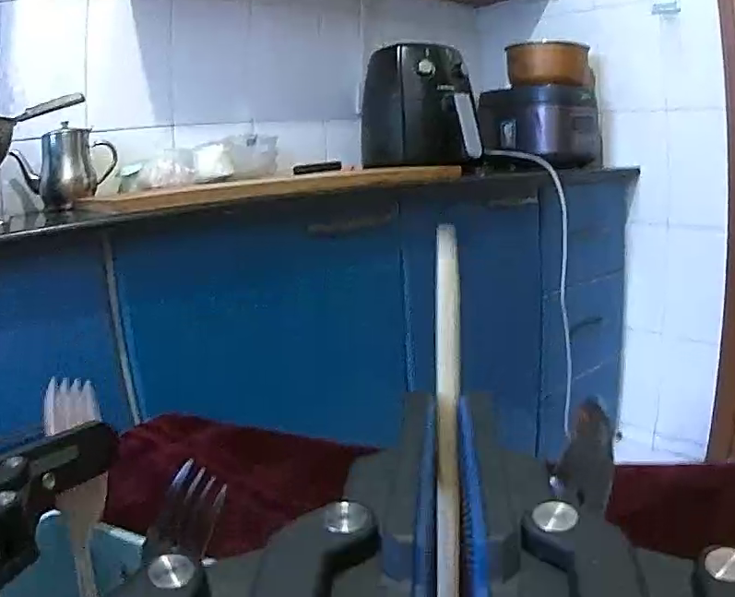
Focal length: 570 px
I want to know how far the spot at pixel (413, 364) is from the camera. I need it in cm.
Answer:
100.4 cm
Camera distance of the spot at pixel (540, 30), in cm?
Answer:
148.0 cm
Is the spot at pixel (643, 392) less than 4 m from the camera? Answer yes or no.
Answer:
yes
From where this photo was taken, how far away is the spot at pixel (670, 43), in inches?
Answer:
46.4 in
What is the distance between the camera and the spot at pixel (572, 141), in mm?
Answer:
1281 mm
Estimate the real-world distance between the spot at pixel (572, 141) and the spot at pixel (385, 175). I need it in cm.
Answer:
62.8 cm
